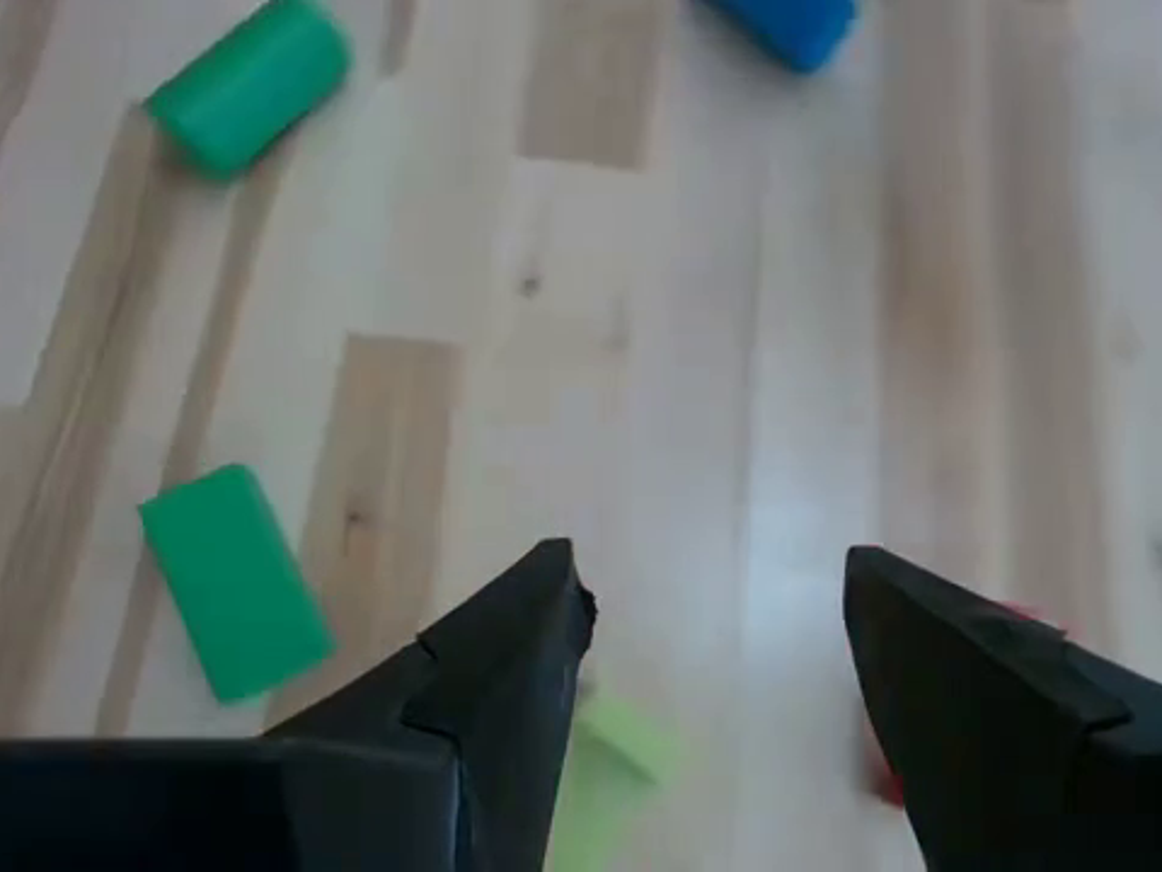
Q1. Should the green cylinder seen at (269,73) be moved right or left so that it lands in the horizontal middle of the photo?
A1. Right.

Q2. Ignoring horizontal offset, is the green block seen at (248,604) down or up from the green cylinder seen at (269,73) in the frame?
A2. Down.

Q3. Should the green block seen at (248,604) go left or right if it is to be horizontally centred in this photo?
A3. Right.

